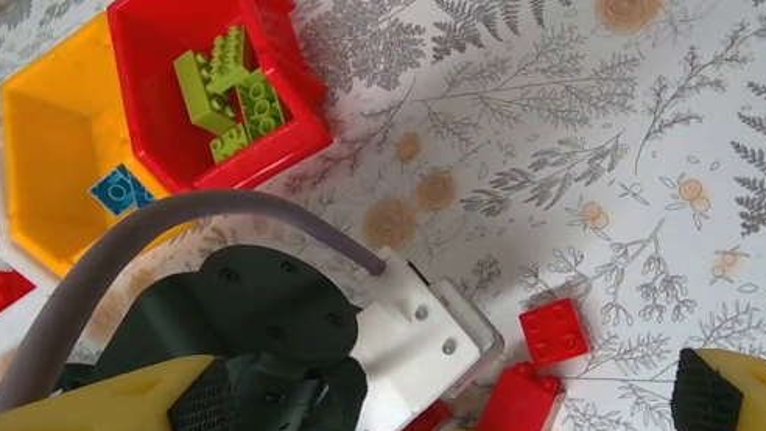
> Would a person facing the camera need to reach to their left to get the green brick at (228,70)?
no
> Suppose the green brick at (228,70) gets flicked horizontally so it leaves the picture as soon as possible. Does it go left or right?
left
